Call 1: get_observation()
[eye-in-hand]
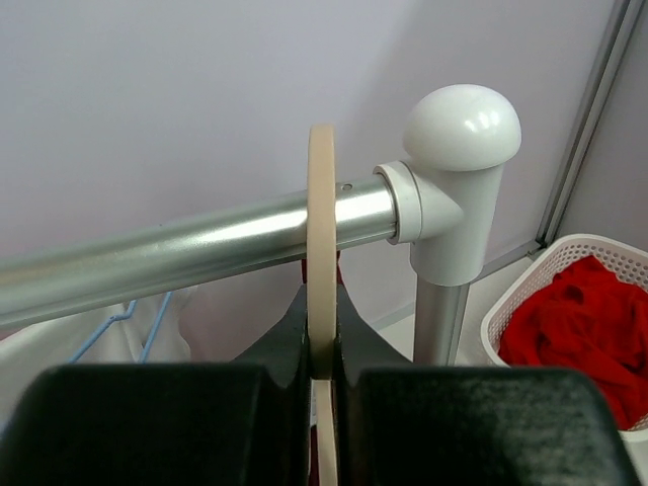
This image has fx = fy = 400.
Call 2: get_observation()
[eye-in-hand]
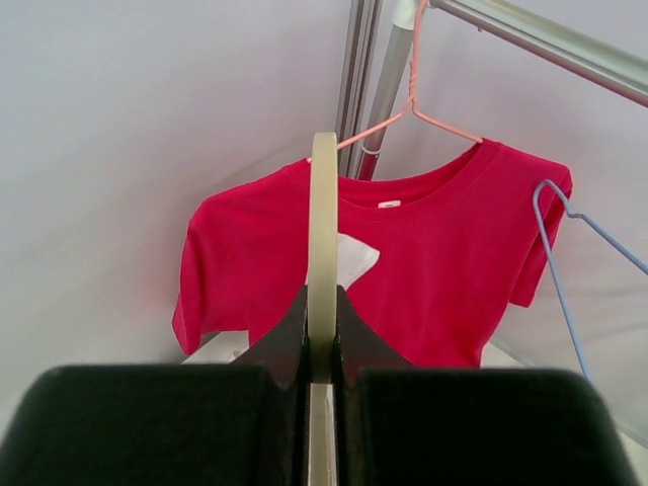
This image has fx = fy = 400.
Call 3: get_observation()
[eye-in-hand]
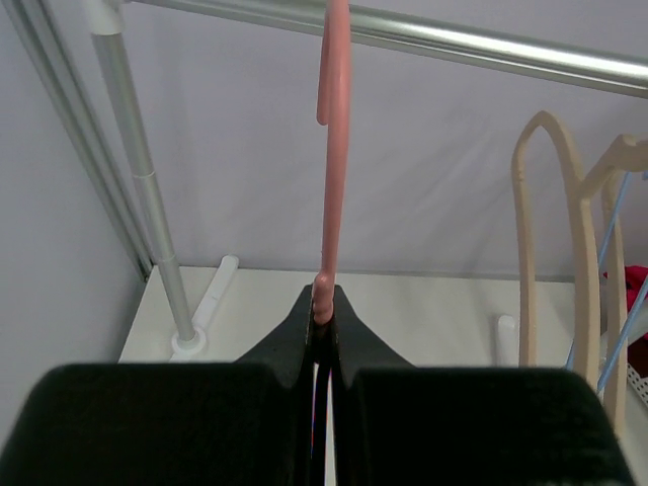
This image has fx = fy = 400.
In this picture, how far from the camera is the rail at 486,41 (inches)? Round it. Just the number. 9
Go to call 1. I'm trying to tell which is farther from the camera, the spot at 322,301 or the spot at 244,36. spot at 244,36
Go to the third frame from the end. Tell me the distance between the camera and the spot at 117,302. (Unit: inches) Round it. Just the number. 4
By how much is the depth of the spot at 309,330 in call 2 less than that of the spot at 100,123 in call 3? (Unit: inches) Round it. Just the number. 17
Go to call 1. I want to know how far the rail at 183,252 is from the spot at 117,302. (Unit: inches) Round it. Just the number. 1
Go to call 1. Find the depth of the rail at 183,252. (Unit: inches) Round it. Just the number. 4
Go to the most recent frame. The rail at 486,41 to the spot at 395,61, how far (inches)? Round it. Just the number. 11
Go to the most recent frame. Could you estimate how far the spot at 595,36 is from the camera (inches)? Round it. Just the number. 18
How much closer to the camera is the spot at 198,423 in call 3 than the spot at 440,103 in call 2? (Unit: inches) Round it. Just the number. 21
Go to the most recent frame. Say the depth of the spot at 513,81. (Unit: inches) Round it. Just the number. 20
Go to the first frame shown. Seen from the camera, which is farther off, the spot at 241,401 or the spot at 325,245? spot at 325,245
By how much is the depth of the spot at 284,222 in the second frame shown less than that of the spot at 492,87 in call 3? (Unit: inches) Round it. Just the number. 4
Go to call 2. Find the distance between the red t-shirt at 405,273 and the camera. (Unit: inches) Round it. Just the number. 19
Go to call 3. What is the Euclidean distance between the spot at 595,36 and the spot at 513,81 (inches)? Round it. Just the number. 4
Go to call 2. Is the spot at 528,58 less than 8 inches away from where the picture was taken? no
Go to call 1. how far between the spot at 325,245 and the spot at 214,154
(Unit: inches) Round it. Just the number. 13
